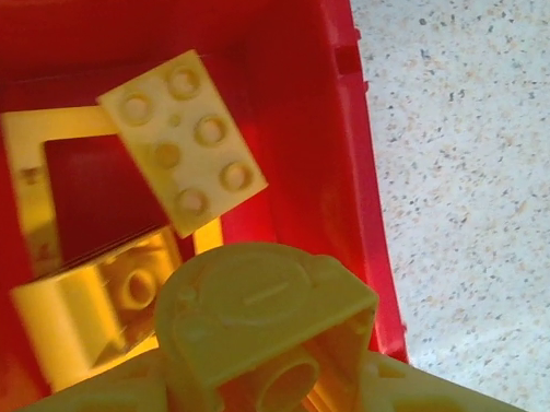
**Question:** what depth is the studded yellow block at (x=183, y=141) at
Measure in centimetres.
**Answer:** 13 cm

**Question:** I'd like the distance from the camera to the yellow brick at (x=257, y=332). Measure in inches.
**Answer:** 3 in

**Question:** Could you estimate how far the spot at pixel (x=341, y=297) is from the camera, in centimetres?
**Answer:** 7 cm

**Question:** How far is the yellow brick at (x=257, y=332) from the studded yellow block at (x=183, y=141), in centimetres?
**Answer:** 7 cm

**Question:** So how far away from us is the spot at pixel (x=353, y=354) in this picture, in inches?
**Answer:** 3 in

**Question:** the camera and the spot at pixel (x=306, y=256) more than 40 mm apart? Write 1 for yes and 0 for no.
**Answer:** 1

